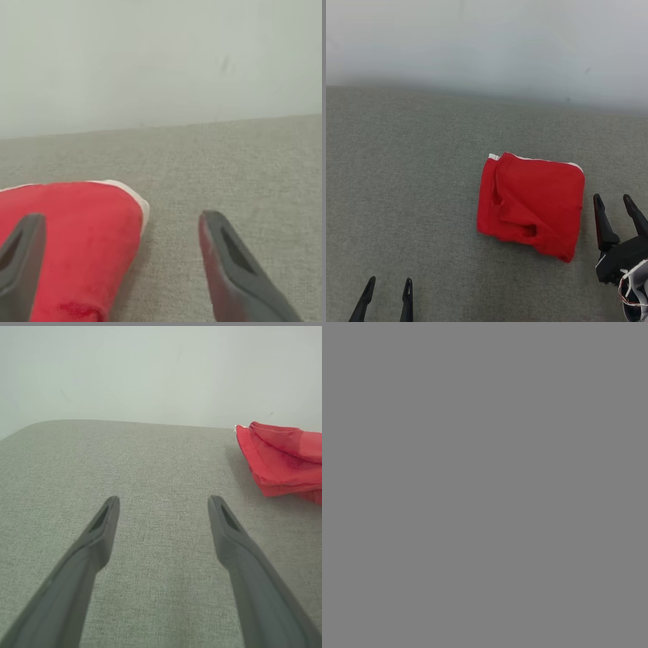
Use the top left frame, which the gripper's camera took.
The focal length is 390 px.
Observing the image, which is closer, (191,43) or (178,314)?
(178,314)

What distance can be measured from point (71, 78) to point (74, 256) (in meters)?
0.401

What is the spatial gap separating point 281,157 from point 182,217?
92 mm

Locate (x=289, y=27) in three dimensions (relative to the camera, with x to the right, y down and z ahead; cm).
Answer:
(14.0, -14.5, 45.8)

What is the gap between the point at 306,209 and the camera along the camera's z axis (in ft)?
0.763

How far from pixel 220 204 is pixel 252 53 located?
0.281 m

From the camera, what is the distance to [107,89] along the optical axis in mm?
533

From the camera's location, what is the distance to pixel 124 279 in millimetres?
208

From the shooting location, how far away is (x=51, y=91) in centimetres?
55.0

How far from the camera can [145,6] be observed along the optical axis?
0.475 meters

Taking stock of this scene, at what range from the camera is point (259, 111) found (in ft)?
1.669

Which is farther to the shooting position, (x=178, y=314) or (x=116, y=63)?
(x=116, y=63)

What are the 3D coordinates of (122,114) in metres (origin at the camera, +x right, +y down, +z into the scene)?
(-0.055, -0.063, 0.547)

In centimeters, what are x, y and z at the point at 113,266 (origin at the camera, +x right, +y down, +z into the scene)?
(-2.3, 5.1, 18.0)

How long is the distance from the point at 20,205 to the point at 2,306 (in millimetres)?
144

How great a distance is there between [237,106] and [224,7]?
0.116 meters

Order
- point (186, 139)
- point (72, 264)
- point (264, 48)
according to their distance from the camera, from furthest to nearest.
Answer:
point (264, 48)
point (186, 139)
point (72, 264)

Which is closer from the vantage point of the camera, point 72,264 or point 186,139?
point 72,264

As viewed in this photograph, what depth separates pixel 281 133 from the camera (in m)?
0.329

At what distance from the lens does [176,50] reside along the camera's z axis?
19.37 inches

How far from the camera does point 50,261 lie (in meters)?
0.171

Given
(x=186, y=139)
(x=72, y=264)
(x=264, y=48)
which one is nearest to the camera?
(x=72, y=264)

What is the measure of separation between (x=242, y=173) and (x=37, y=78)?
14.57 inches
